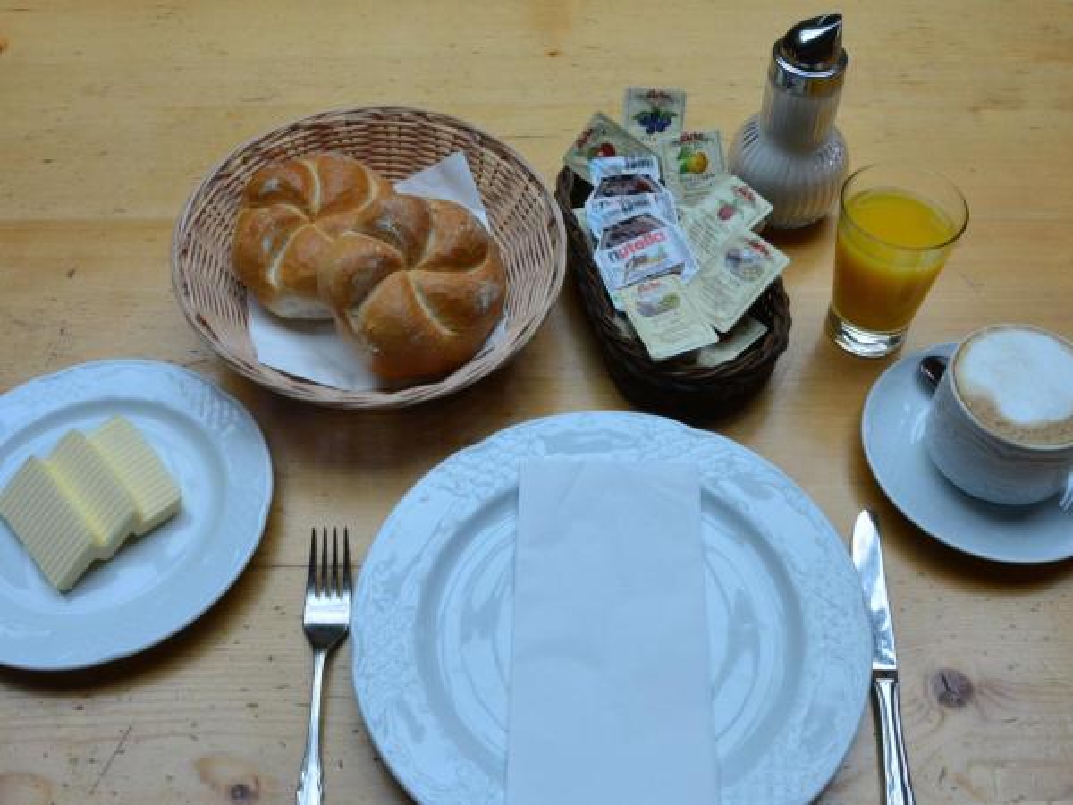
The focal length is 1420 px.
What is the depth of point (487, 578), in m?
0.695
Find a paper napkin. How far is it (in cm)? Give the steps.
Location: (322, 337)
Edge pixels: (287, 371), (471, 174)
Apparent size = √((471 - 287)² + (371 - 174)²) = 270 px
Actual size ≈ 15.0 cm
Distance from the camera = focal length · actual size / apparent size = 1420 · 15.0 / 270 = 78.9 cm
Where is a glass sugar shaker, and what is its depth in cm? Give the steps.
Location: (798, 126)
Edge pixels: (782, 228), (816, 16)
Apparent size = √((816 - 782)² + (228 - 16)²) = 215 px
Actual size ≈ 12.3 cm
Distance from the camera = focal length · actual size / apparent size = 1420 · 12.3 / 215 = 81.2 cm
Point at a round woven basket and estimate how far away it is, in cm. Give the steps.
Location: (397, 161)
Edge pixels: (172, 258), (562, 219)
Apparent size = √((562 - 172)² + (258 - 219)²) = 392 px
Actual size ≈ 22.5 cm
Distance from the camera = focal length · actual size / apparent size = 1420 · 22.5 / 392 = 81.5 cm
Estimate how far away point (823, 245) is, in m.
0.847
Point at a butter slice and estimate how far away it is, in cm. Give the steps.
Location: (95, 492)
Edge pixels: (65, 437), (122, 542)
Apparent size = √((122 - 65)² + (542 - 437)²) = 119 px
Actual size ≈ 5.9 cm
Distance from the camera = focal length · actual size / apparent size = 1420 · 5.9 / 119 = 70.4 cm
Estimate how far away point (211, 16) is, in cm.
97.6
